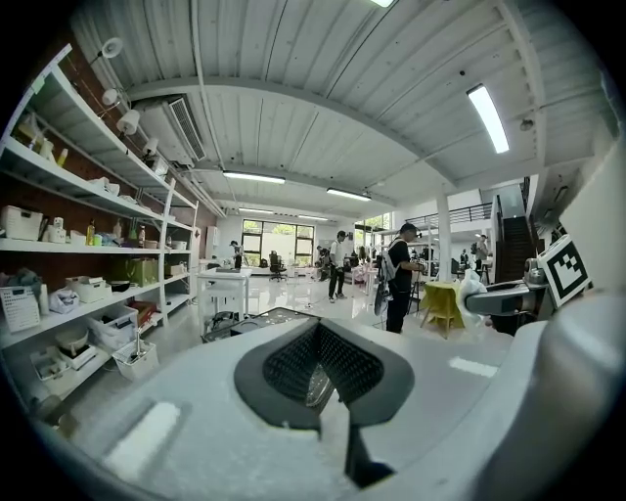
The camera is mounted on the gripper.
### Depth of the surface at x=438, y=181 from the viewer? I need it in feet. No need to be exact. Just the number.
9

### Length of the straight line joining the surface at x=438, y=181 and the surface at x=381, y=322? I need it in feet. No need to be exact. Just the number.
11

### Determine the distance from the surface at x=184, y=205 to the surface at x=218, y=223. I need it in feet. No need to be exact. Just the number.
9

